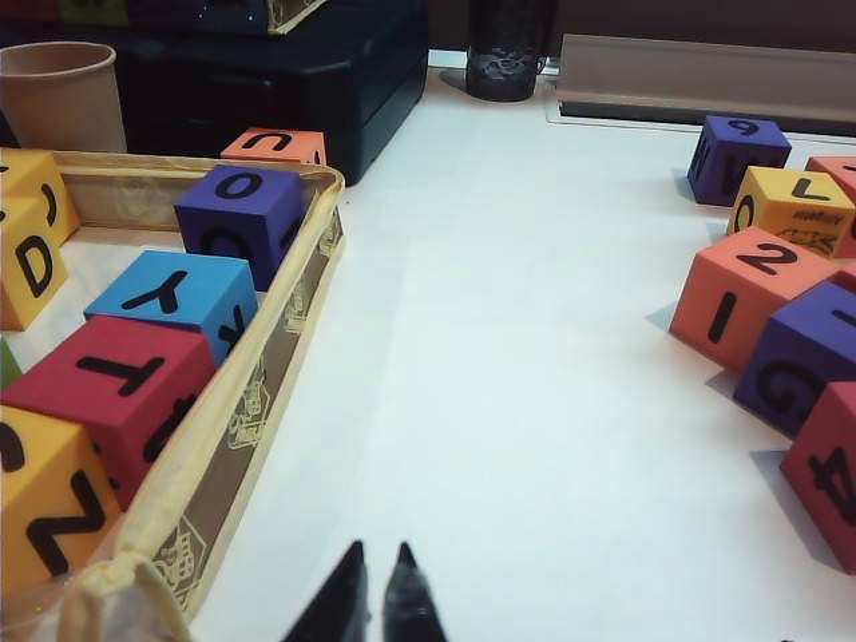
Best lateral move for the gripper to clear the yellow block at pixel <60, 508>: right.
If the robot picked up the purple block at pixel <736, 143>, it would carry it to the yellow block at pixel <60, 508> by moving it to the left in the frame.
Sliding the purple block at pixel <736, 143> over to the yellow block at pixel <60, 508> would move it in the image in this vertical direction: down.
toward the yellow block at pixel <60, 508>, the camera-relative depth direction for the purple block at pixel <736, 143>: closer
